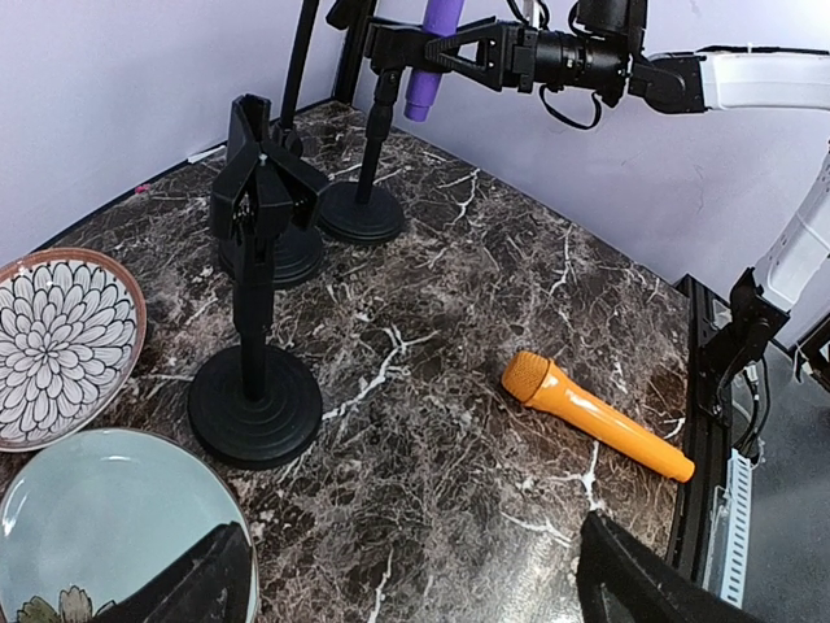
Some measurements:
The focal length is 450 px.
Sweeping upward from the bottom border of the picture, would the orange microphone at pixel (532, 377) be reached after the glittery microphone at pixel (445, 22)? no
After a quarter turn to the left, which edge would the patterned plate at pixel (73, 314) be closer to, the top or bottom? bottom
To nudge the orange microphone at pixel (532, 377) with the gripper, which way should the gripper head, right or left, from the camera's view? right
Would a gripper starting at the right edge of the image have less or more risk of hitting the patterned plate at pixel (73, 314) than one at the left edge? less
